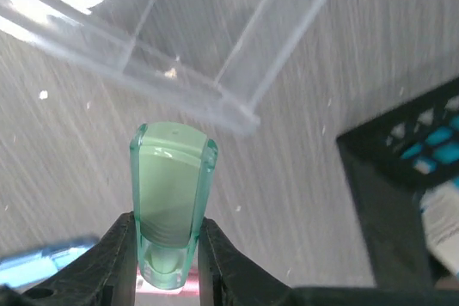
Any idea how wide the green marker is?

~0.024 m

